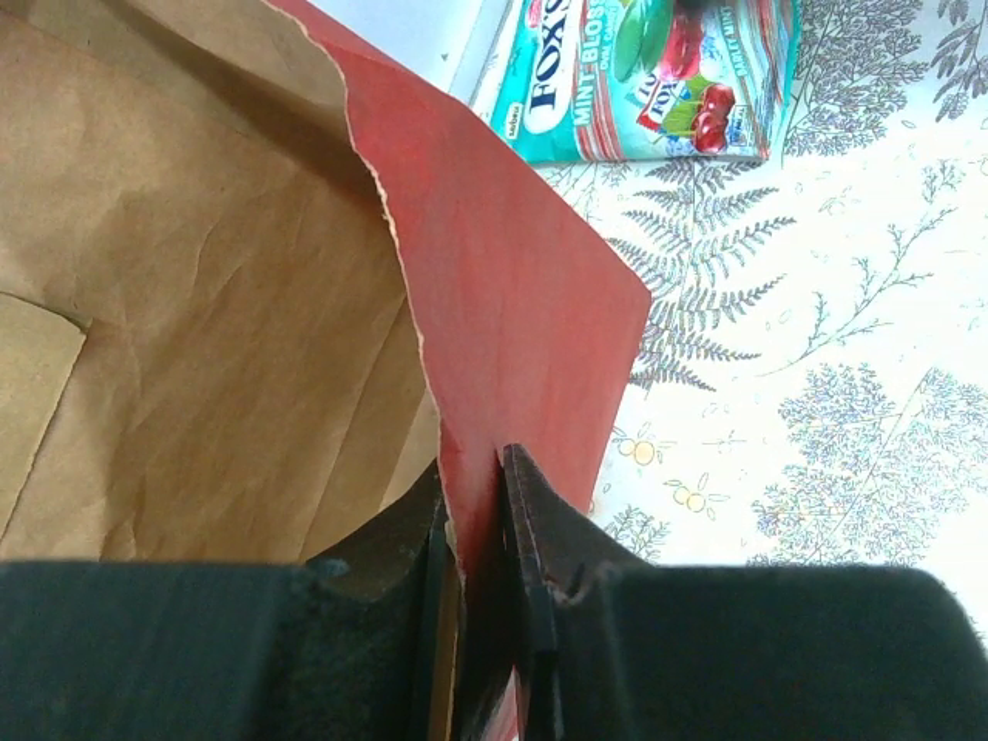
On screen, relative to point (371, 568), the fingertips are higher.
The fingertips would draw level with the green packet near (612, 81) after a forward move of 26.5 cm.
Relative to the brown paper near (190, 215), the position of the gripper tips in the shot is lower.
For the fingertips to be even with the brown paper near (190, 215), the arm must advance 10.1 cm.
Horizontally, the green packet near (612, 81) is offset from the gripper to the right.
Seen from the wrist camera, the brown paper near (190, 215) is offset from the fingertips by 10.6 cm to the left.
